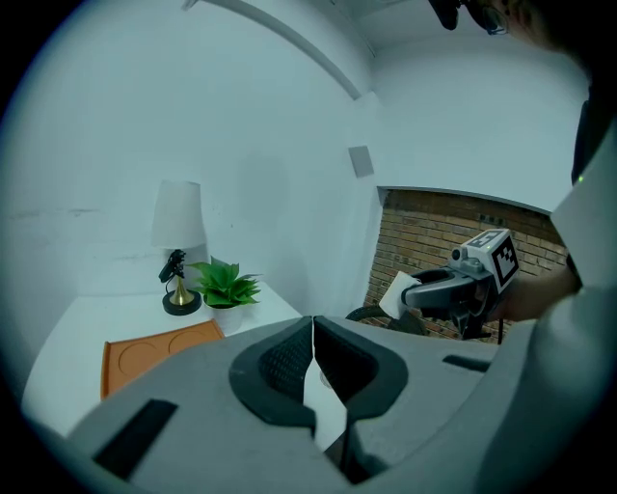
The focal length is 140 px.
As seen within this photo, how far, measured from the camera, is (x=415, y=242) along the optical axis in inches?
37.58

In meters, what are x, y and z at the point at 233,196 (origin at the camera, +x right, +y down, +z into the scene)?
(-0.299, -0.195, 0.521)

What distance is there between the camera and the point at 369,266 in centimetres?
118.5

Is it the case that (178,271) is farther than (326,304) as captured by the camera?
No

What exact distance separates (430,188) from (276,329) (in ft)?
3.682

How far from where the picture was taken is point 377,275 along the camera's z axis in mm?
1171

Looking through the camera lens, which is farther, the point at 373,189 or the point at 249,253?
the point at 373,189

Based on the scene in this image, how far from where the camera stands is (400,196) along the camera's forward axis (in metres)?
1.021

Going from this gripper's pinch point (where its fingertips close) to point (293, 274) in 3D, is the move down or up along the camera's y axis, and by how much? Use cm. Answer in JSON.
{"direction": "down", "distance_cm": 11.4}

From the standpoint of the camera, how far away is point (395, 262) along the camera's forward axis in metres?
1.059

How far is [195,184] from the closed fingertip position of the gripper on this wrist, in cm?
44.4

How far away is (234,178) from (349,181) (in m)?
0.806

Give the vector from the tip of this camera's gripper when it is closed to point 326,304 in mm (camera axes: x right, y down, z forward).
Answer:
(130, 433, 1041)

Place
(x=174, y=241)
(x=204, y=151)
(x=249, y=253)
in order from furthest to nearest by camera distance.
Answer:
(x=249, y=253), (x=204, y=151), (x=174, y=241)

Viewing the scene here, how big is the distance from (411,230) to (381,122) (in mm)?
894

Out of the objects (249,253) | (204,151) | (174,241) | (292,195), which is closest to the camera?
(174,241)

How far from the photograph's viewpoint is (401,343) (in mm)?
55

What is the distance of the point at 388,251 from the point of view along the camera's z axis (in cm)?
110.0

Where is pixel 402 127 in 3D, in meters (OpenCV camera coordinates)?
(0.690, -0.877, 0.795)

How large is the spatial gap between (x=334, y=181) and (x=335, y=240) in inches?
15.97

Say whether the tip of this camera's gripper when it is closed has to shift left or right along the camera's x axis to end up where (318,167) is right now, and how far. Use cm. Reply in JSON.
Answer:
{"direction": "right", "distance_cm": 4.4}

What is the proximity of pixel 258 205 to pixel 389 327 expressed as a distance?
1033 mm

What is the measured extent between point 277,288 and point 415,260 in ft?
3.273

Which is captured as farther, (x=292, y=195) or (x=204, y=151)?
(x=292, y=195)

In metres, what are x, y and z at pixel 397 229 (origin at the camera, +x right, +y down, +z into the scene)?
(0.697, -0.131, 1.049)

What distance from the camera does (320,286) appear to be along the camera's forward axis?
1.036m

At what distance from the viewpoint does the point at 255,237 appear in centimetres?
62.6
